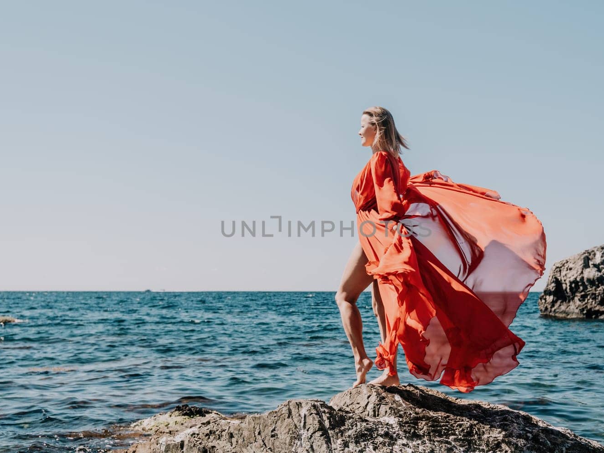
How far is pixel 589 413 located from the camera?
28.4 ft

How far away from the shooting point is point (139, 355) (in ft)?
53.4

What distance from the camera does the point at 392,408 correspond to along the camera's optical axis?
4342 mm

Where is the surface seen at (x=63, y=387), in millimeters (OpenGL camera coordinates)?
(-4812, -3258, -11571)

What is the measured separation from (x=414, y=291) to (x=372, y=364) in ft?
3.32

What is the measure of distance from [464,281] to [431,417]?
1140 mm

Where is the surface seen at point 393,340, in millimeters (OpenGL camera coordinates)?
(730, -905, -4447)

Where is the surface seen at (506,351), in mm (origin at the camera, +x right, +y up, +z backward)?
(1608, -984, -4376)

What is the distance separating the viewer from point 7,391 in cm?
1140

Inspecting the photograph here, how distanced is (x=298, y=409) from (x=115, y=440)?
4.36 m

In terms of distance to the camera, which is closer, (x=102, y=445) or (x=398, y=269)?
(x=398, y=269)

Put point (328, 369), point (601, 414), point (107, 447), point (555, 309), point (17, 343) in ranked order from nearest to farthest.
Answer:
point (107, 447) → point (601, 414) → point (328, 369) → point (17, 343) → point (555, 309)

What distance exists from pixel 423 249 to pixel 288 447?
1848 millimetres

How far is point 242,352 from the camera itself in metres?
16.4

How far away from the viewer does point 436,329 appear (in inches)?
172

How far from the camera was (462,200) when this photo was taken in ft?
16.8

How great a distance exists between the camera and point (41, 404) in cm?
1009

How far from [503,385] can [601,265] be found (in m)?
22.6

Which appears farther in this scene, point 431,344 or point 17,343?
point 17,343

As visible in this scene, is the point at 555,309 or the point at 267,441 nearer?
the point at 267,441

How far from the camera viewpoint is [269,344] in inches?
727

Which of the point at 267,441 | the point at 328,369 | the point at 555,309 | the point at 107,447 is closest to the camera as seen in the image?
the point at 267,441

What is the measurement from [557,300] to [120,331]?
924 inches
